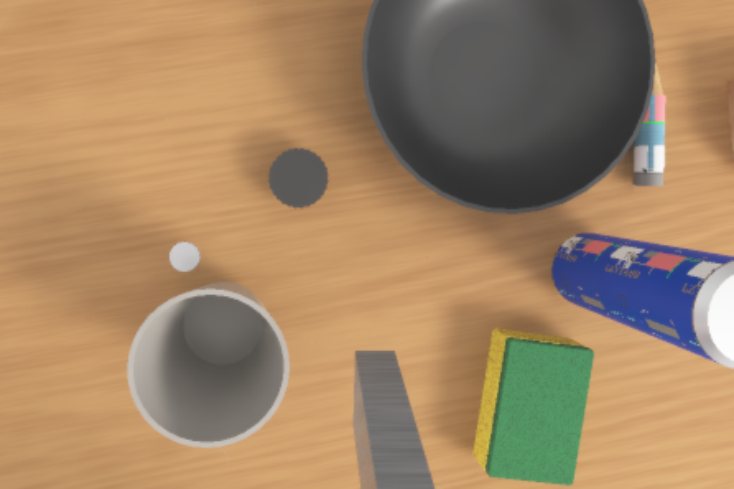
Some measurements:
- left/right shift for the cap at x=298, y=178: right 2 centimeters
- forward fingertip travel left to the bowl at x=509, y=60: 30 centimeters
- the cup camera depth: 35 centimeters
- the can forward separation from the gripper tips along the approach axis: 17 centimeters
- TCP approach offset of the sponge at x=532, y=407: 22 centimeters
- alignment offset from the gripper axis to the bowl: right 17 centimeters, then up 5 centimeters
